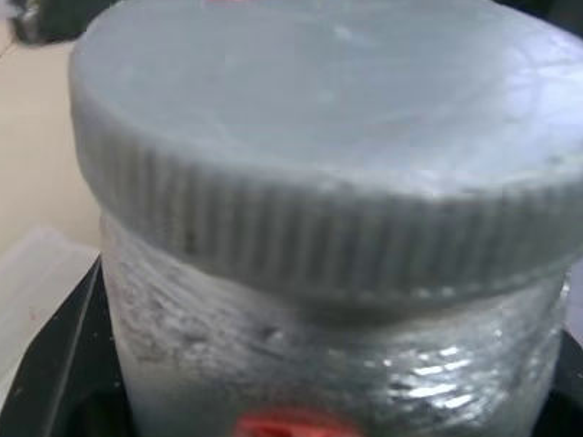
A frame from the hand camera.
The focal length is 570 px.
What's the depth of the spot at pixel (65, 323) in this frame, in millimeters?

68mm

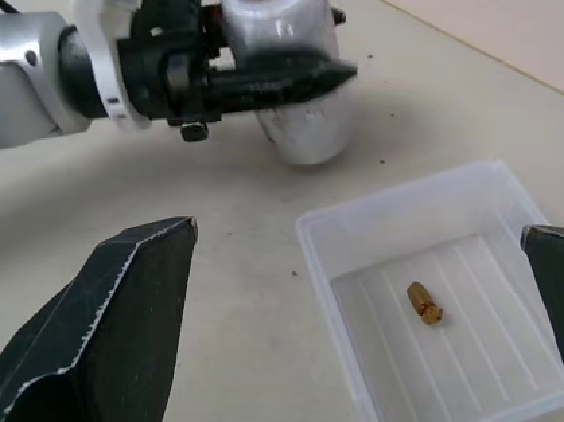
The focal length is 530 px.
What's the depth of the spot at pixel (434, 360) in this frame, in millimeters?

245mm

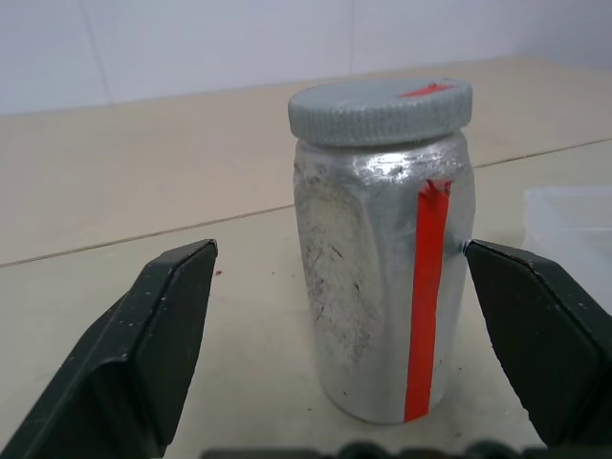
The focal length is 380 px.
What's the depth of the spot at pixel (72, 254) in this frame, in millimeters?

252mm

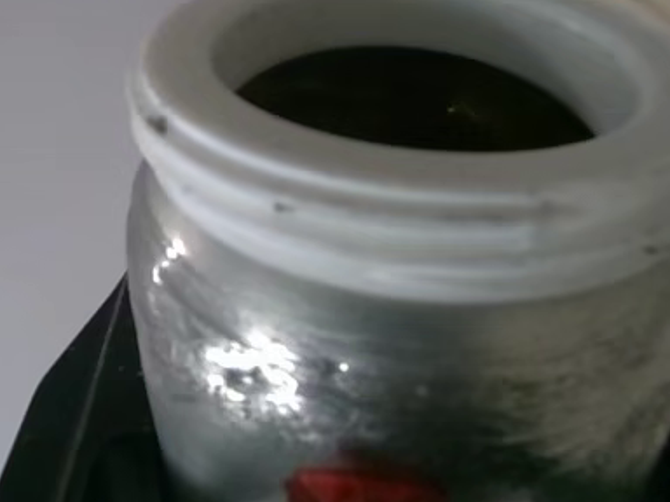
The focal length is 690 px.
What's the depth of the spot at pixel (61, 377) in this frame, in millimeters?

64mm

